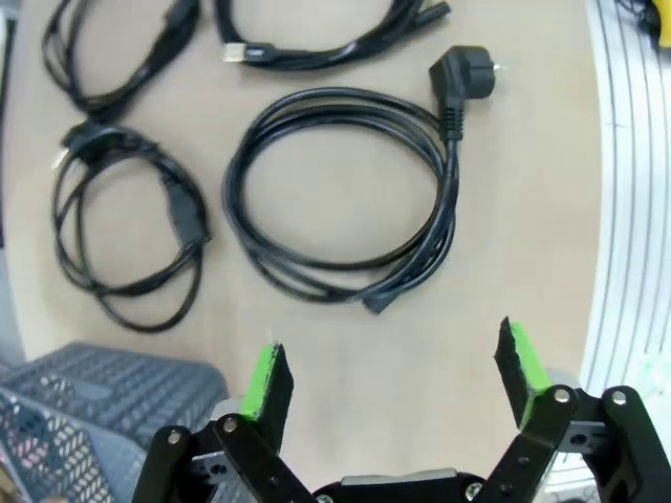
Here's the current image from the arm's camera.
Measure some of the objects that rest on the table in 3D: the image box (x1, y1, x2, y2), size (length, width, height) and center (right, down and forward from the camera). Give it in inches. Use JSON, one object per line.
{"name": "black USB cable", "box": [222, 46, 495, 313], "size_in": [7.7, 6.1, 1.4], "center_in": [0.7, -1.6, 9.7]}
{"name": "black power cable", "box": [51, 122, 211, 333], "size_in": [7.6, 6.3, 1.5], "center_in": [-7.5, -0.8, 10.9]}

